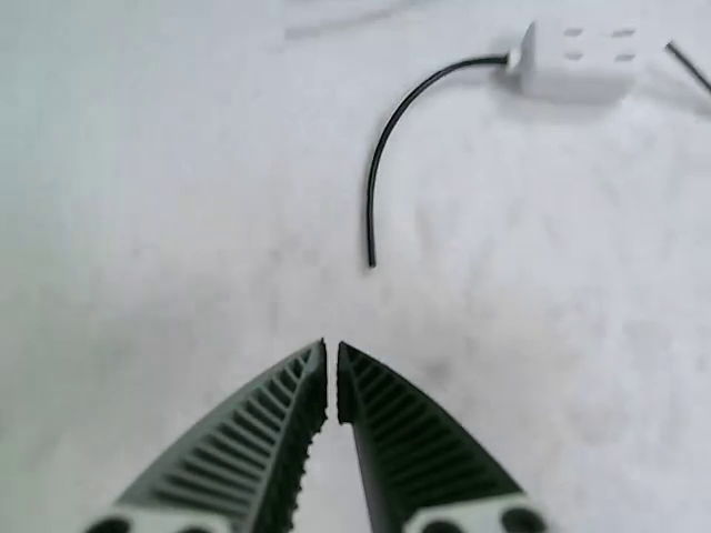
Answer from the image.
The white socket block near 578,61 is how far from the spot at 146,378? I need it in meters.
Best guess: 0.203 meters.

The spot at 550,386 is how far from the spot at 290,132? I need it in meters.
Best guess: 0.137 meters.

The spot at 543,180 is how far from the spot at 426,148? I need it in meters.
Best guess: 0.046 meters.

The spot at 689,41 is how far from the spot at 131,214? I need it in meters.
Best guess: 0.235 meters.

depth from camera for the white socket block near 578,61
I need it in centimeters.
Its depth is about 19.6 centimeters.

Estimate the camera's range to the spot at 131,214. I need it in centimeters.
It's about 19.8 centimeters away.

